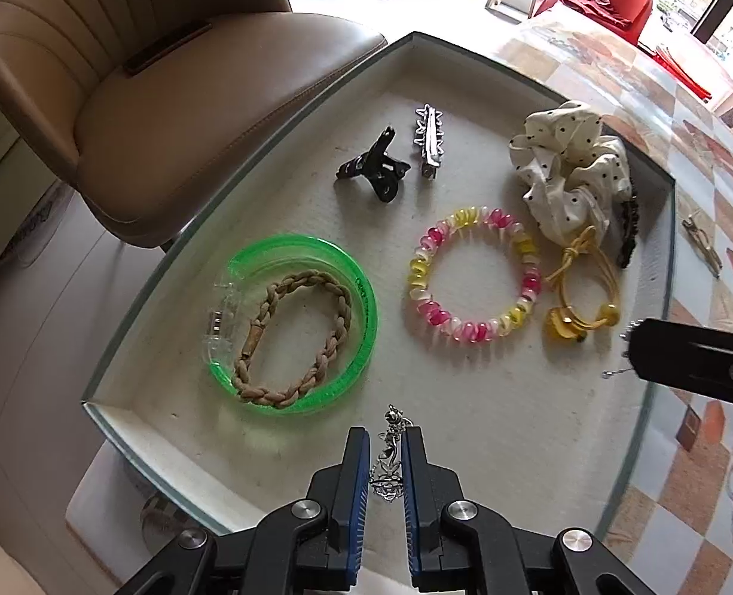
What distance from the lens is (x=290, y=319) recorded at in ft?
0.522

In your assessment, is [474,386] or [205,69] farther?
[205,69]

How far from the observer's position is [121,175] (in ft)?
1.150

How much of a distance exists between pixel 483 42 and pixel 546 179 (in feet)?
0.730

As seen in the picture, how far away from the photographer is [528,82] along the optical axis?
0.198m

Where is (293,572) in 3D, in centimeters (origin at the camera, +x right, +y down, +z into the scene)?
(-1.5, 5.3, 5.7)

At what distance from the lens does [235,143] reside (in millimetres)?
376

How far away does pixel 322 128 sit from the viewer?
0.619ft

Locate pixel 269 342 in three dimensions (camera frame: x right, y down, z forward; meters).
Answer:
(-0.042, 0.019, 0.155)

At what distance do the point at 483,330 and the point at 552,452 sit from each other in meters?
0.067

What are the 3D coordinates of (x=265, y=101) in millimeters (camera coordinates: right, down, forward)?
(-125, -242, 395)

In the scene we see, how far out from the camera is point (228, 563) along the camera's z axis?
0.060 metres

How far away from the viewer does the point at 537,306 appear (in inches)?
6.61

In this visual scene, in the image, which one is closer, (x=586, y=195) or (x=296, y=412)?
(x=296, y=412)

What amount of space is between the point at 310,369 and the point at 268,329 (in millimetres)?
26

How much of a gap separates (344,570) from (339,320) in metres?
0.103

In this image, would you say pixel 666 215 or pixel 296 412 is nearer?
pixel 296 412

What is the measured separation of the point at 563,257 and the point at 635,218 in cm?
6.7

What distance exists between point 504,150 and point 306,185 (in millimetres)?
122

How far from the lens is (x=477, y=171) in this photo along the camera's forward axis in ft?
0.646

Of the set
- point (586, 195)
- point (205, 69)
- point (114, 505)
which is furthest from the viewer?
point (205, 69)

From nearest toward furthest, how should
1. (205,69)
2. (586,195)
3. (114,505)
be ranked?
(114,505), (586,195), (205,69)

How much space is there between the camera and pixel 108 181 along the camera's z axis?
35.0 centimetres
